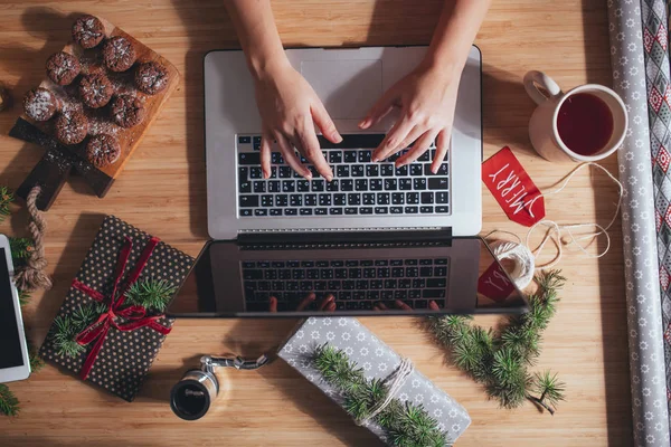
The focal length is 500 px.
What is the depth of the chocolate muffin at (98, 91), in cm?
90.2
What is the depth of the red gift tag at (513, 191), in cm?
92.0
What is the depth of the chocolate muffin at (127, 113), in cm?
90.1
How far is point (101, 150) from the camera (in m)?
0.905
